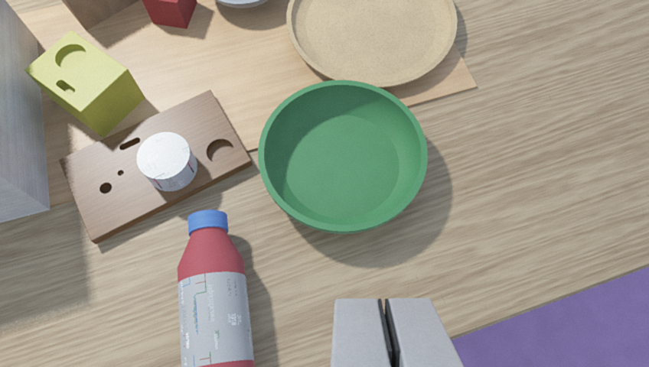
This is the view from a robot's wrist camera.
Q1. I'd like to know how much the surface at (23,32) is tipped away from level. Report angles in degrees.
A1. 90°

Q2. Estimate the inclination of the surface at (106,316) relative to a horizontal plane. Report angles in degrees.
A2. 0°

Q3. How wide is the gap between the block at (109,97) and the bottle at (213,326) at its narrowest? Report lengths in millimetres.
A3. 124 mm

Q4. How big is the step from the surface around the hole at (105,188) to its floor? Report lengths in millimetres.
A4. 8 mm

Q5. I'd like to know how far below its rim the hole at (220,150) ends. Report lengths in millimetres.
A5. 7 mm

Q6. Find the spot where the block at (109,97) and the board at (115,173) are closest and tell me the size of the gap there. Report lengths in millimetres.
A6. 7 mm

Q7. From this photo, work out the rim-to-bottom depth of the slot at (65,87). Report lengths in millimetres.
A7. 8 mm

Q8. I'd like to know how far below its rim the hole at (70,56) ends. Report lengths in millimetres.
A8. 6 mm

